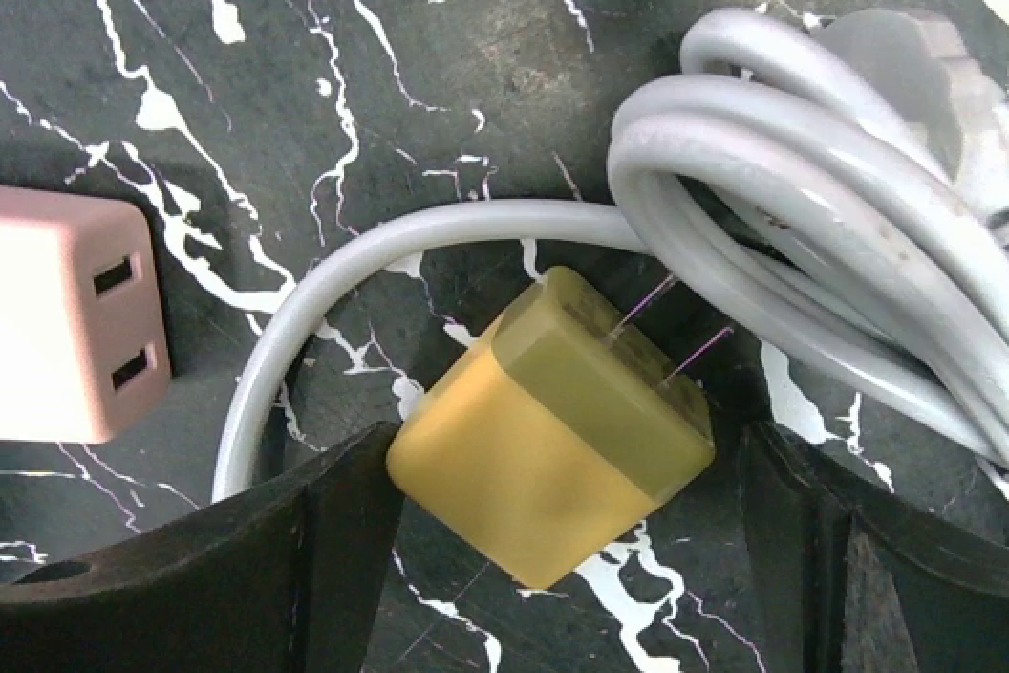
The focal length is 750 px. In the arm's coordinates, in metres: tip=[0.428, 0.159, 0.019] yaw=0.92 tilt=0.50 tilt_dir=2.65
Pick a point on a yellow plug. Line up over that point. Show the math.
Yellow plug: at (555, 450)
Going straight down, the gripper lands at: (572, 435)
Gap right in the picture ≈ 0.000 m
Gap up in the picture ≈ 0.009 m
Picture right, in the arm's axes = (cos(yaw), sin(yaw)) = (cos(0.92), sin(0.92)) = (0.606, 0.796)
Picture up, in the arm's axes = (-sin(yaw), cos(yaw)) = (-0.796, 0.606)
Move = gap right · picture right + gap up · picture up = 0.000 · (0.606, 0.796) + 0.009 · (-0.796, 0.606) = (-0.007, 0.005) m
Target = tip + move = (0.428, 0.159) + (-0.007, 0.005) = (0.421, 0.164) m
Length of the move = √((-0.007)² + 0.005²) = 0.009 m
Lined up before the move (within 0.02 m)? 0.009 < 0.02, so yes
